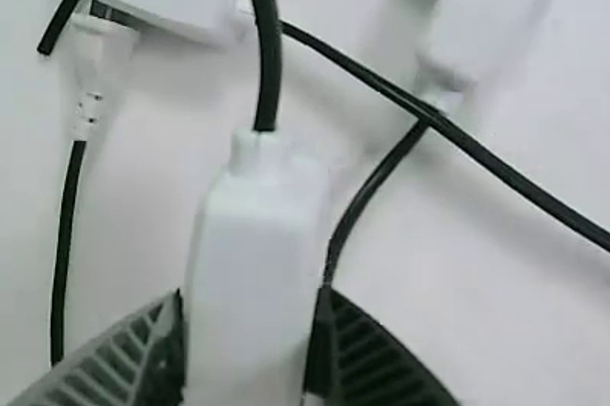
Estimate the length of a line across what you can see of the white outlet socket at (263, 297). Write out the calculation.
Actual span: about 2.3 cm
Endpoints: (183, 286), (312, 305)
Apparent span = sqrt((312 - 183)^2 + (305 - 286)^2) = 130 px
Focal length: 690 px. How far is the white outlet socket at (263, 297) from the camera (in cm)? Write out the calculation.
Depth = focal length * actual span / apparent span = 690 * 2.3 / 130 = 12.2 cm
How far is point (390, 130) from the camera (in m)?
0.217
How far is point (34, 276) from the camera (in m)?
0.247
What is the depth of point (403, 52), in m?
0.219
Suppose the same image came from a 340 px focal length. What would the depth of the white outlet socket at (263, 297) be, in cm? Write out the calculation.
Depth = focal length * actual span / apparent span = 340 * 2.3 / 130 = 6.0 cm
